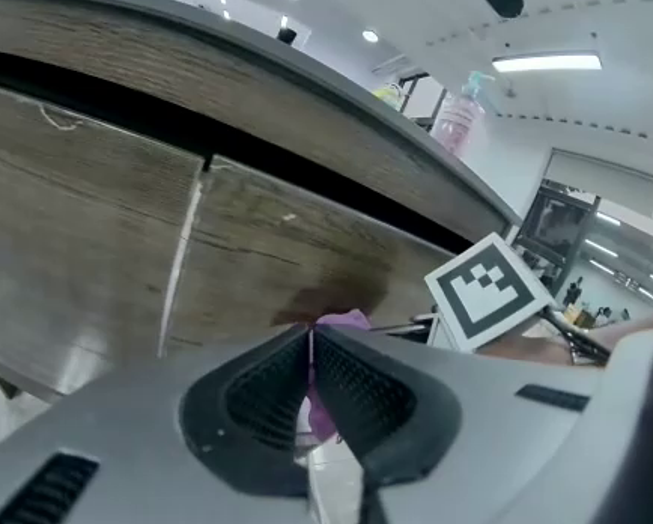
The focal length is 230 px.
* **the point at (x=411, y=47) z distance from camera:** 2.188m
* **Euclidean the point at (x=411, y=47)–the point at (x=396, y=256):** 3.634m
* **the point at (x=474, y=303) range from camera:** 0.151m
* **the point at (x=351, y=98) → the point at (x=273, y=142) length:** 0.065m
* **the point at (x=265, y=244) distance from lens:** 0.188m
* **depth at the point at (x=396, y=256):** 0.242m
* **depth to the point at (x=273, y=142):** 0.140m
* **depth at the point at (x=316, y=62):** 0.114m
